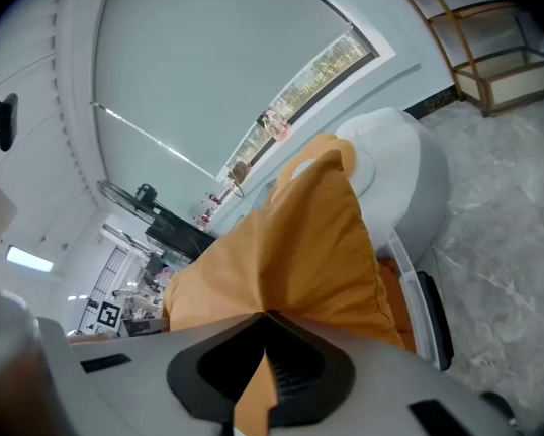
For pixel (338, 131) and pixel (371, 138), which is farther from the camera? pixel (338, 131)
For pixel (129, 201) and pixel (203, 196), which is farther from the camera? pixel (203, 196)
For pixel (185, 253) and pixel (186, 140), which is farther from the camera? pixel (185, 253)
